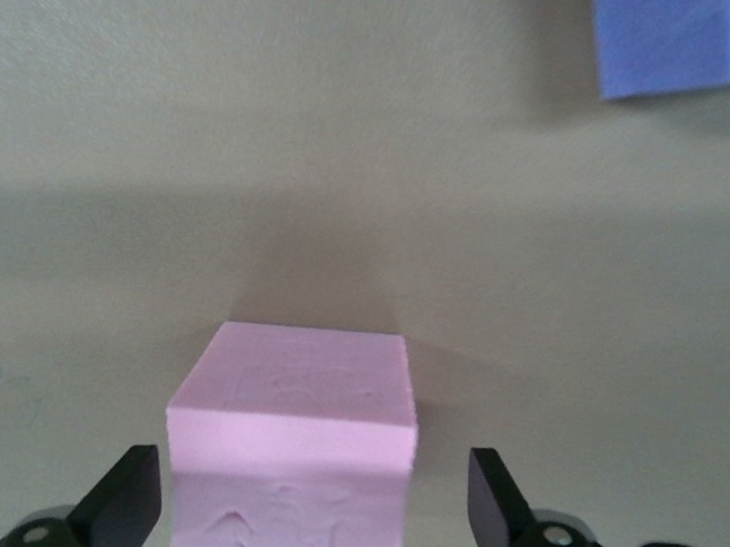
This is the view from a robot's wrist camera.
<question>Which object lies further away from the lens, the spot at pixel [706, 473] or the spot at pixel [512, 118]?
(A) the spot at pixel [512, 118]
(B) the spot at pixel [706, 473]</question>
<answer>B</answer>
<question>Which sits closer to the camera, the spot at pixel [440, 95] or the spot at pixel [622, 488], in this frame?
(A) the spot at pixel [622, 488]
(B) the spot at pixel [440, 95]</question>
<answer>B</answer>
<question>What is the depth value of the spot at pixel [221, 168]?
(A) 28.1 centimeters
(B) 16.6 centimeters</question>
<answer>B</answer>
